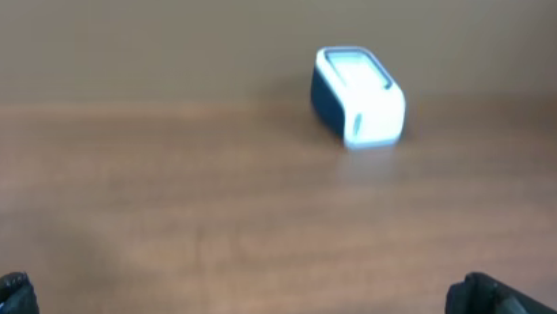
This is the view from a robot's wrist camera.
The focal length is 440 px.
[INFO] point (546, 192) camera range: 518 millimeters.
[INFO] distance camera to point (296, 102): 663 millimeters.
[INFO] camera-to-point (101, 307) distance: 306 millimeters.
